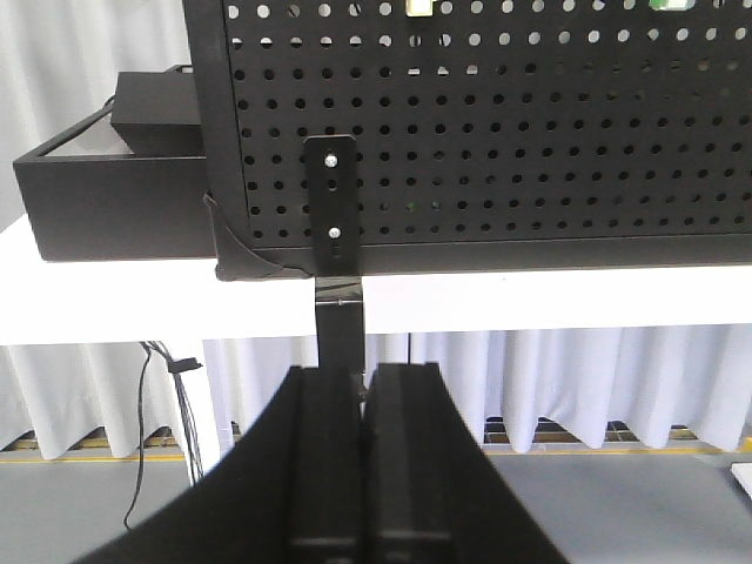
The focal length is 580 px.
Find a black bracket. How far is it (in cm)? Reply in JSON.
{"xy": [330, 153], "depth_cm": 33.5}
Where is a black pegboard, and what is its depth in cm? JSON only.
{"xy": [538, 120], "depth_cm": 33.2}
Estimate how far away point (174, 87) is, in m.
0.39
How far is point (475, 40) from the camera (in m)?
0.31
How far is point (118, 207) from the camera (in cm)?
38.6
